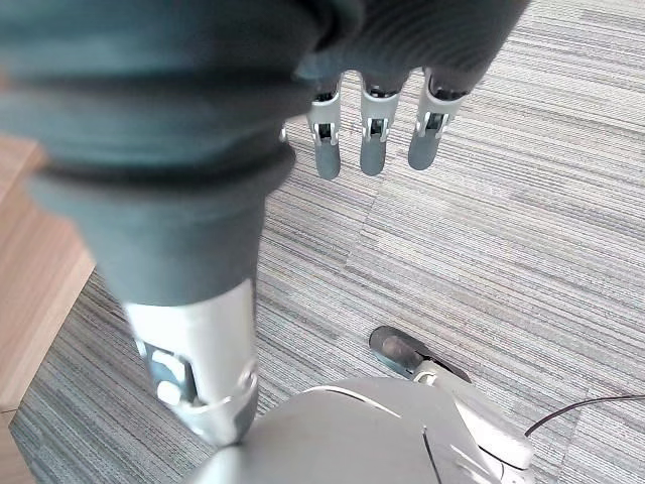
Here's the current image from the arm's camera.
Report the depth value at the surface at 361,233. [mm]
In this image, the depth of the surface at 361,233 is roughly 671 mm.

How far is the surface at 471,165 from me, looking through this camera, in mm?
The range from the camera to the surface at 471,165 is 653 mm.

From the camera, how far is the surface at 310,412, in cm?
Seen from the camera, the surface at 310,412 lies at a depth of 12.2 cm.

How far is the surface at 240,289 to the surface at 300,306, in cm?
The real-world distance between the surface at 240,289 and the surface at 300,306 is approximately 60.5 cm.

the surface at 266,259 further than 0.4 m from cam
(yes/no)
Yes.

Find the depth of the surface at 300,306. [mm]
From the lens, the surface at 300,306 is about 664 mm away.

